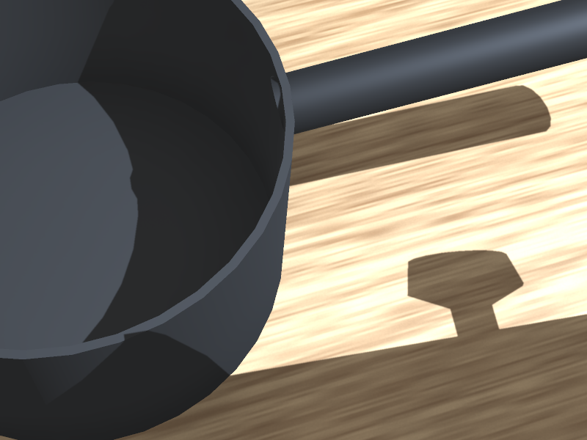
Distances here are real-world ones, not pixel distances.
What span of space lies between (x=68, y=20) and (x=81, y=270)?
0.333 ft

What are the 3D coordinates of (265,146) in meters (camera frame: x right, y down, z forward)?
(-0.011, -0.029, 0.479)

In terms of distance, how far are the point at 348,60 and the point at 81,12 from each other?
0.126 meters

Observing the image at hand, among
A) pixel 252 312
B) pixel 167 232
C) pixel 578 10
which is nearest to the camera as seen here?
pixel 578 10

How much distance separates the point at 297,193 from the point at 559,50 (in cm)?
13.7

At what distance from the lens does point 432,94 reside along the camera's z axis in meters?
0.422

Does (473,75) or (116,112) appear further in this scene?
(116,112)

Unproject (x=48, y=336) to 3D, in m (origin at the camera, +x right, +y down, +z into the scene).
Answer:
(-0.095, 0.045, 0.471)

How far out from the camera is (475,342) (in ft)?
1.569

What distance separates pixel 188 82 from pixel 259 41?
8.2 centimetres

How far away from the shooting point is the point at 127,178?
0.505 m

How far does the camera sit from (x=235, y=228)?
495 millimetres

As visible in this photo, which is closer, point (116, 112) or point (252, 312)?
point (252, 312)

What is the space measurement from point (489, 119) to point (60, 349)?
236mm

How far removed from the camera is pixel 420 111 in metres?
0.529

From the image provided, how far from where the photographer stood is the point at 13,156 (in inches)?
20.02

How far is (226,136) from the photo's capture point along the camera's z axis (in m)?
0.516

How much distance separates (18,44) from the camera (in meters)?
0.496

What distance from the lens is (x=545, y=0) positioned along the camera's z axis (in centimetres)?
55.8

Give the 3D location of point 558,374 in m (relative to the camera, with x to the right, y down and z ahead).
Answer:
(0.103, 0.060, 0.473)

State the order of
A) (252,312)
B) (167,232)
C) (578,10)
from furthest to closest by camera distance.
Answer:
1. (167,232)
2. (252,312)
3. (578,10)

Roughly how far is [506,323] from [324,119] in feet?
0.400
